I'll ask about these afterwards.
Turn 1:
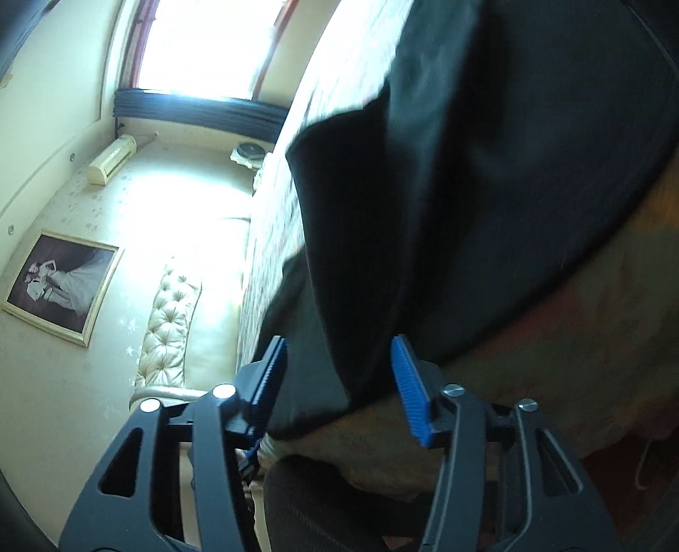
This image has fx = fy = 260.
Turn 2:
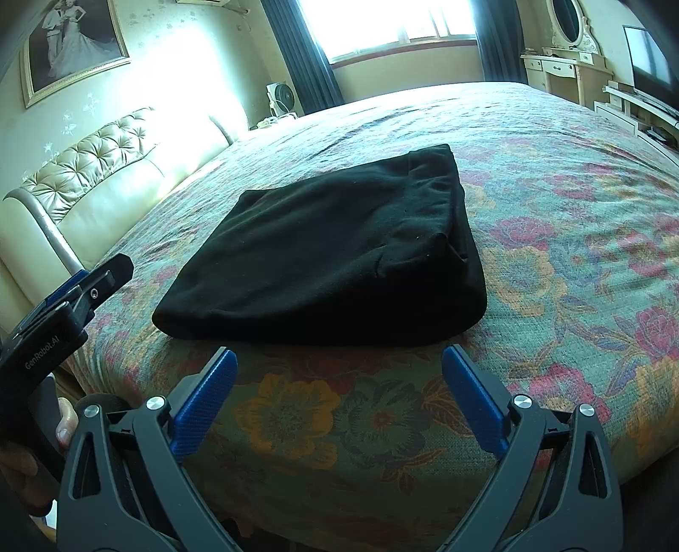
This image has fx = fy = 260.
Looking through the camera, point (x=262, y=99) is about 231 centimetres away.
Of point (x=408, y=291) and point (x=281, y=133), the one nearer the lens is point (x=408, y=291).
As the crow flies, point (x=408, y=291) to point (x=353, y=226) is 8 centimetres.
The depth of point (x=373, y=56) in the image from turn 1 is 21 centimetres.
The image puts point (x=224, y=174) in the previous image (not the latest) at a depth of 253 centimetres.
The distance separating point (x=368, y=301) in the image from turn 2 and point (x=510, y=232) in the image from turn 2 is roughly 17 centimetres.
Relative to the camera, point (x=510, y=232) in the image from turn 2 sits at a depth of 21 centimetres.
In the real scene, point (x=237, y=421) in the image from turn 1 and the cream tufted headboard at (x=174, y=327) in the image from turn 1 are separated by 146 centimetres, point to point.
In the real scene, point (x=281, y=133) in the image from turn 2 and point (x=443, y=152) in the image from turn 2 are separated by 114 centimetres, point to point.
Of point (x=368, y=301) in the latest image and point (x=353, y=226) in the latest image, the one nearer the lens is point (x=368, y=301) in the latest image.
